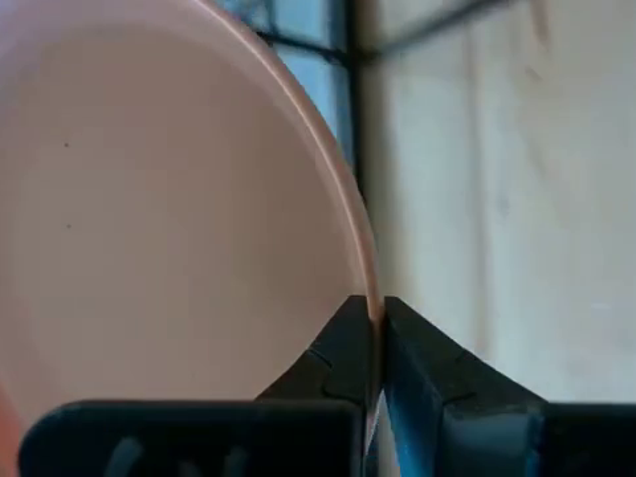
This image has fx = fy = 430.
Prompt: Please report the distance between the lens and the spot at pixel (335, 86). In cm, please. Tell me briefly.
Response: It's about 33.3 cm away.

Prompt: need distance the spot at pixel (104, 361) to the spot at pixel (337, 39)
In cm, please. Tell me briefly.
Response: I'd say 28.2 cm.

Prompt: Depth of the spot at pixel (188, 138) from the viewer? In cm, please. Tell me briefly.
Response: About 12.2 cm from the camera.

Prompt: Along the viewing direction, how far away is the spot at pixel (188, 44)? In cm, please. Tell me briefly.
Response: Estimated at 11.3 cm.

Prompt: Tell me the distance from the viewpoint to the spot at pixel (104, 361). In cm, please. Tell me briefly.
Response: 15.1 cm from the camera.

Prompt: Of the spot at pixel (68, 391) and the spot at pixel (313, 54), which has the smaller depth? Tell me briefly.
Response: The nearer one is the spot at pixel (68, 391).

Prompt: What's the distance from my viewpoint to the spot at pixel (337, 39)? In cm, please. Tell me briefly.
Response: The camera is 33.2 cm from the spot at pixel (337, 39).

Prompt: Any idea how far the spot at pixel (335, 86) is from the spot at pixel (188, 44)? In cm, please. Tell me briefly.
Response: About 23.4 cm apart.

